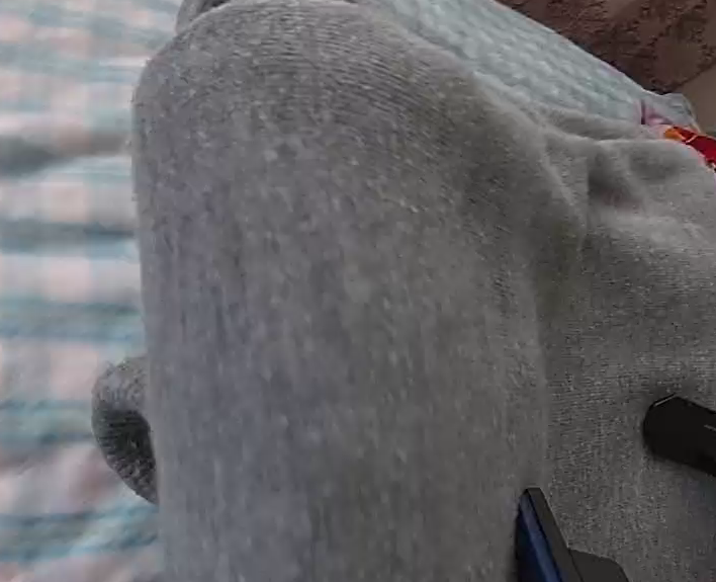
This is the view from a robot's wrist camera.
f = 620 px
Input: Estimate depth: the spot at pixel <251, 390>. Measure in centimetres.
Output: roughly 7.7 centimetres
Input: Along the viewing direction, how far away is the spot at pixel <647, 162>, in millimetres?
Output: roughly 203 millimetres
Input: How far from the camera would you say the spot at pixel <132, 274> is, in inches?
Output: roughly 8.6 inches
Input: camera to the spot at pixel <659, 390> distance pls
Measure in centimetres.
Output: roughly 17.0 centimetres
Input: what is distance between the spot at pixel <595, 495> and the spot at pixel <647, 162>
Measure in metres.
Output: roughly 0.123 metres
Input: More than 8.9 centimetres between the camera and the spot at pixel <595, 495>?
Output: yep
